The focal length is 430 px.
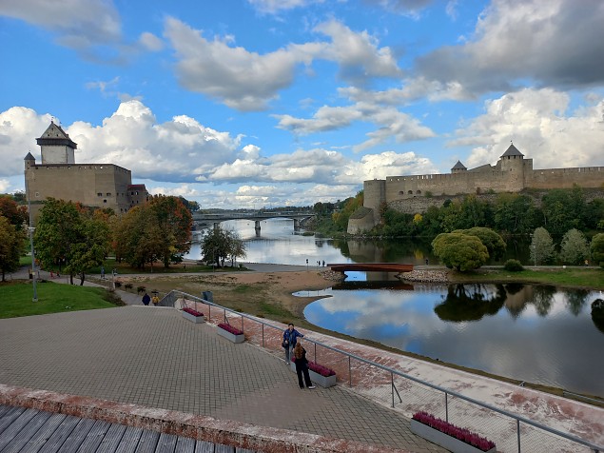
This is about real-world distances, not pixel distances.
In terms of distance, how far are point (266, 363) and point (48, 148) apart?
84258 mm

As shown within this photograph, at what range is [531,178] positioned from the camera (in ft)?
253

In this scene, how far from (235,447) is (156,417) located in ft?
4.09

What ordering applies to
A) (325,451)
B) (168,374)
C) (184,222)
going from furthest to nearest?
(184,222)
(168,374)
(325,451)

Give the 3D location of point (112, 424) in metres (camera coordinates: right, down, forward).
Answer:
(-2.75, 2.88, 6.21)

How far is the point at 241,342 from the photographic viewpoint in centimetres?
1211

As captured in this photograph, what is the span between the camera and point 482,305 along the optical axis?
83.9ft

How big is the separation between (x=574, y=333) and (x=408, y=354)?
9075 millimetres

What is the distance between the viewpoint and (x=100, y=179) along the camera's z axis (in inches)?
2931

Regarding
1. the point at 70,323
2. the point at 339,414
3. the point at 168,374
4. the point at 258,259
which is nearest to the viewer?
the point at 339,414

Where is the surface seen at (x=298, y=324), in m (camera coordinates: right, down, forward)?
(-0.17, 4.30, 18.70)

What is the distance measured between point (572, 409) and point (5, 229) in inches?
1216

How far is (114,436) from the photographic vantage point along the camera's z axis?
5.95 meters

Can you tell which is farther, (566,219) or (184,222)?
(566,219)

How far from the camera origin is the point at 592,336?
60.8 ft

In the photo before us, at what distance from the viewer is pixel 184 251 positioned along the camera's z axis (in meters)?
43.9

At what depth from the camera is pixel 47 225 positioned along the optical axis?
2662 centimetres

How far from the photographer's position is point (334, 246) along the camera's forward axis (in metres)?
71.8

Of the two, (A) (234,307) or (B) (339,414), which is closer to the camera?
(B) (339,414)

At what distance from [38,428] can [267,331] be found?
7225 millimetres

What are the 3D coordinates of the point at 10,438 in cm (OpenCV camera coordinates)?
(-406, 296, 598)

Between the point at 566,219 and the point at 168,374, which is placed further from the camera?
the point at 566,219

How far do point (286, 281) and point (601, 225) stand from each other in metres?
33.3
